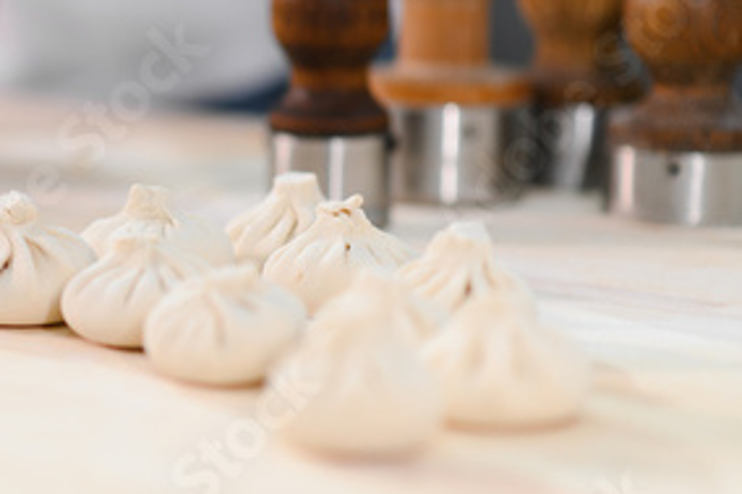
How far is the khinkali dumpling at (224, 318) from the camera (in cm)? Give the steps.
Endpoints: (144, 324), (304, 324)
Physical size ~ 4.4 cm
Size in the image = 304 - 144 = 160 px
Focal length ~ 3160 px
Distance from the camera = focal length * physical size / size in the image = 3160 * 4.4 / 160 = 86.9 cm
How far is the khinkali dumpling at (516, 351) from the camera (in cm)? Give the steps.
Endpoints: (422, 359), (584, 359)
Physical size ~ 4.3 cm
Size in the image = 584 - 422 = 162 px
Distance from the camera = focal length * physical size / size in the image = 3160 * 4.3 / 162 = 83.9 cm
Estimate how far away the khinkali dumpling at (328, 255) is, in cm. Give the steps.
Endpoints: (270, 280), (362, 196)
Physical size ~ 3.7 cm
Size in the image = sqrt((362 - 270)**2 + (280 - 196)**2) = 125 px
Distance from the camera = focal length * physical size / size in the image = 3160 * 3.7 / 125 = 93.5 cm
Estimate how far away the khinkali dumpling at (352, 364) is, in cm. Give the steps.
Endpoints: (364, 271), (364, 457)
Physical size ~ 4.8 cm
Size in the image = 457 - 271 = 186 px
Distance from the camera = focal length * physical size / size in the image = 3160 * 4.8 / 186 = 81.5 cm
